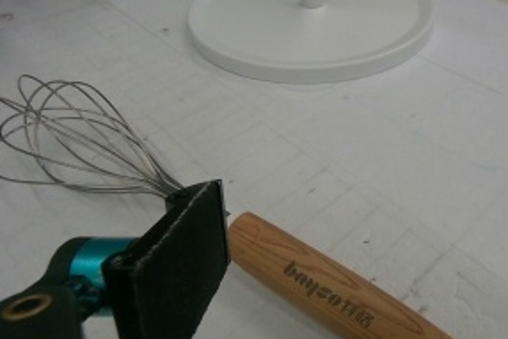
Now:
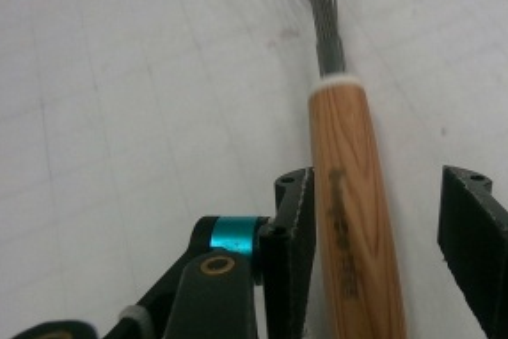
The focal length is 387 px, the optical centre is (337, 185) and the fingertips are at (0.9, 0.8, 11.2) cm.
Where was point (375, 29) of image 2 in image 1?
[176, 131]
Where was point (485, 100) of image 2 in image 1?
[257, 155]
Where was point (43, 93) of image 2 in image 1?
out of view
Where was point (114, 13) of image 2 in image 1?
out of view
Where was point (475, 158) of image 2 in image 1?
[254, 191]
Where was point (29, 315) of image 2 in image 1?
out of view
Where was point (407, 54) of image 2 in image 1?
[200, 140]
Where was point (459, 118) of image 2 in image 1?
[240, 170]
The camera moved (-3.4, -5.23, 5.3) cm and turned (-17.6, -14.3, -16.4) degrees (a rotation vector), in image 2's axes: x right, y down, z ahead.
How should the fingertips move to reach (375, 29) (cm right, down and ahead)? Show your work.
Same point in image 1: (176, 131)
Lens distortion: small
With the camera's turn undone = (176, 131) rotated by (17.6, 14.3, 16.4) degrees = (309, -24)
Parallax in x = 309 - 375 = -66 px
Pixels from centre = 309 - 337 = -28 px
Depth = (focal length * move right - pixels from centre * move ahead) / parallax = (387 * (-3.4) - (-28) * 5.3) / (-66) = (-1315.8 - (-148.4)) / (-66) = -1167.4 / (-66) = 17.7 cm
Right of the camera = (x - centre x) * depth / focal length = (375 - 337) * 17.7 / 387 = 1.7 cm
Down from the camera = (y - centre y) * depth / focal length = (29 - 185) * 17.7 / 387 = -7.1 cm
From the fingertips = (right, down, depth) - fingertips = (1.7, -7.1, 17.7) - (0.9, 0.8, 11.2) = (0.8, -7.9, 6.5) cm
Between the fingers? no
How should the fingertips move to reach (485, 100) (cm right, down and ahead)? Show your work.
Same point in image 1: (257, 155)
Lens distortion: small
With the camera's turn undone = (257, 155) rotated by (17.6, 14.3, 16.4) degrees = (382, 22)
Parallax in x = 382 - 485 = -103 px
Pixels from centre = 382 - 337 = 45 px
Depth = (focal length * move right - pixels from centre * move ahead) / parallax = (387 * (-3.4) - 45 * 5.3) / (-103) = (-1315.8 - 238.5) / (-103) = -1554.3 / (-103) = 15.1 cm
Right of the camera = (x - centre x) * depth / focal length = (485 - 337) * 15.1 / 387 = 5.8 cm
Down from the camera = (y - centre y) * depth / focal length = (100 - 185) * 15.1 / 387 = -3.3 cm
From the fingertips = (right, down, depth) - fingertips = (5.8, -3.3, 15.1) - (0.9, 0.8, 11.2) = (4.9, -4.1, 3.9) cm
Between the fingers? no
